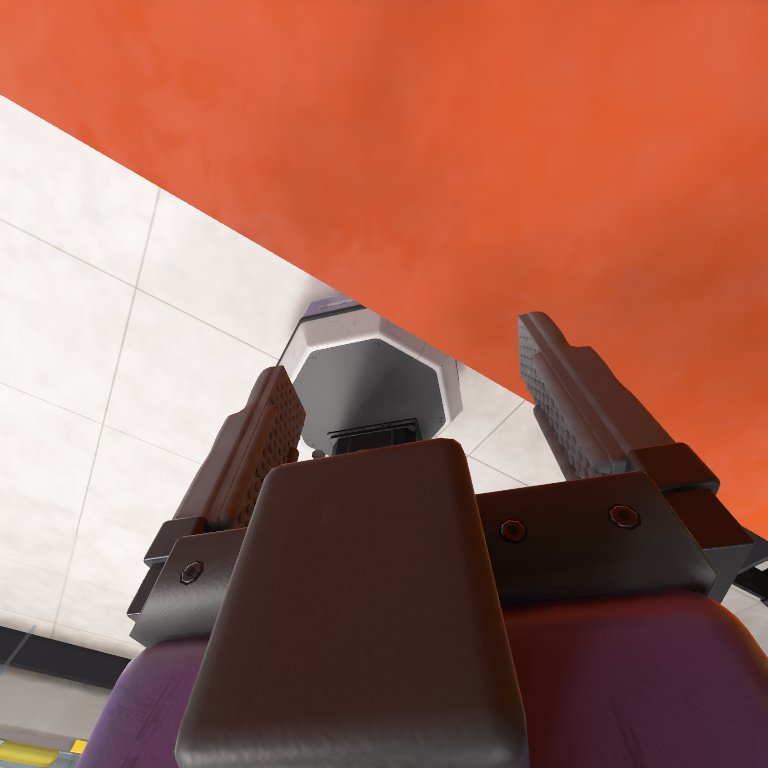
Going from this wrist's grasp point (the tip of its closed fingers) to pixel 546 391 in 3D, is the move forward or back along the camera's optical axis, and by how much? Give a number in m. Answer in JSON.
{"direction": "back", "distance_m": 0.037}

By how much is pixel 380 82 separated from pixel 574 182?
0.399 feet

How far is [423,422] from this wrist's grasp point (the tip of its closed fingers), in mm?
849

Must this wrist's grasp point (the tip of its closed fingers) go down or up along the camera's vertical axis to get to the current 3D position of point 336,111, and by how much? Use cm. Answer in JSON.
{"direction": "up", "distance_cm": 14.2}

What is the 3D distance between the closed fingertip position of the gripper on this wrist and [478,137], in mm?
147

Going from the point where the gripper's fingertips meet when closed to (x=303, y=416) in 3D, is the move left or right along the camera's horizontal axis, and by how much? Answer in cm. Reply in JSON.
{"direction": "left", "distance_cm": 4.3}

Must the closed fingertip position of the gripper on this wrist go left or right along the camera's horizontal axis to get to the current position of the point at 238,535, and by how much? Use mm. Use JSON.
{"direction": "left", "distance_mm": 38}

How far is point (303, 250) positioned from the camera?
0.24m

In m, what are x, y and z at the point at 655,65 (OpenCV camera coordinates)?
(0.137, -0.160, 0.190)

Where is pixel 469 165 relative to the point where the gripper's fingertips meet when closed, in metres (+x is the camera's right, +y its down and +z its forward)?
(0.041, -0.119, 0.058)

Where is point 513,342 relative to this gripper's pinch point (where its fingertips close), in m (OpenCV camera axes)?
(0.087, -0.024, 0.118)

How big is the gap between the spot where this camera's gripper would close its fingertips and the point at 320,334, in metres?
0.76

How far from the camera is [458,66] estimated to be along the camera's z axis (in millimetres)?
192

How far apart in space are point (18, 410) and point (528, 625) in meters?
1.86

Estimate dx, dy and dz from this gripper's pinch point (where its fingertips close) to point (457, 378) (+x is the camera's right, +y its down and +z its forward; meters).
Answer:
(0.185, -0.008, 0.829)

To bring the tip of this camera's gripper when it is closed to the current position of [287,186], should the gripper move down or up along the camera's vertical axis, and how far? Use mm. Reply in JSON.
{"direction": "up", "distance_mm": 112}

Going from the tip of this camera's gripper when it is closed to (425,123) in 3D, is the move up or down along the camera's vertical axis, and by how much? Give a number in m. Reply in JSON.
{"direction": "up", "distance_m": 0.136}

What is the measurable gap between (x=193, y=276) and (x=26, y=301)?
0.53 metres

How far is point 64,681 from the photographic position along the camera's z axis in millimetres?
2309

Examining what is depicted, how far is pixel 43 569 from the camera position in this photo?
6.303 feet
